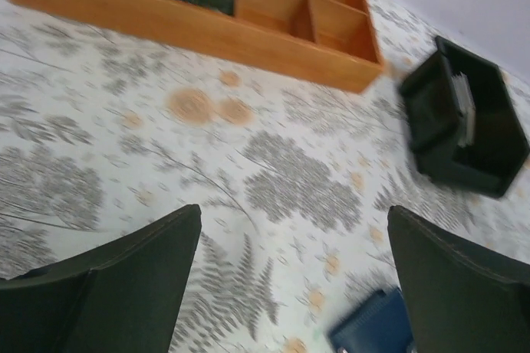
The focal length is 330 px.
Q1. Checking alignment with the wallet near (373, 331): does the arm go left or right?
A1. right

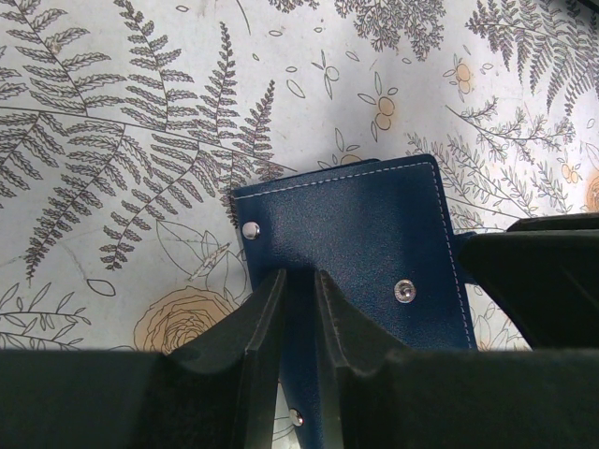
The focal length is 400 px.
Q2. Checking alignment with the wallet near (352, 220): does the arm go left or right?
A2. right

